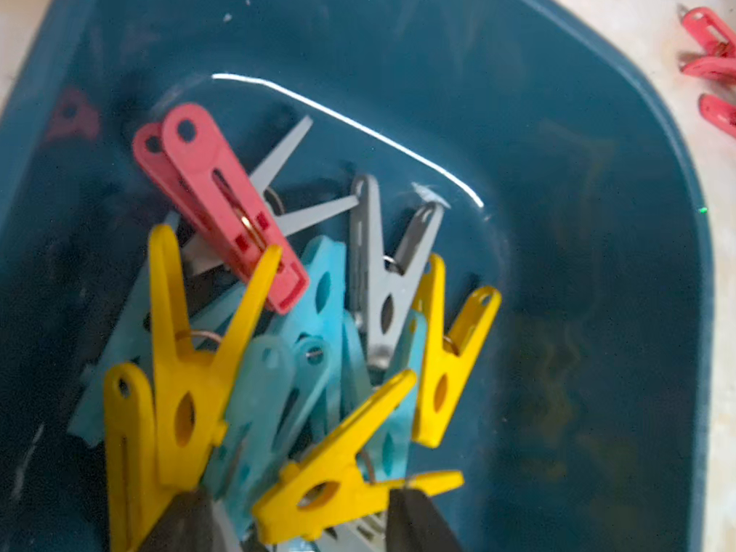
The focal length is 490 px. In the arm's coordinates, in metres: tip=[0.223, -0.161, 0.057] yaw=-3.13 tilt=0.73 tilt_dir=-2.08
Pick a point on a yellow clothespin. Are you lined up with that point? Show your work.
Yellow clothespin: at (317, 487)
Spot straight below the gripper: (257, 481)
Error right in the picture ≈ 0.015 m
Error up in the picture ≈ -0.003 m
Picture right, in the arm's axes = (cos(yaw), sin(yaw)) = (cos(-3.13), sin(-3.13)) = (-1.000, -0.012)
Picture up, in the arm's axes = (-sin(yaw), cos(yaw)) = (0.012, -1.000)
Move = error right × picture right + error up × picture up = 0.015 × (-1.000, -0.012) + (-0.003) × (0.012, -1.000) = (-0.015, 0.003) m
Target = tip + move = (0.223, -0.161) + (-0.015, 0.003) = (0.208, -0.158) m
Distance to move = √((-0.015)² + 0.003²) = 0.015 m
Lined up (within 0.02 m)? 0.015 < 0.02, so yes
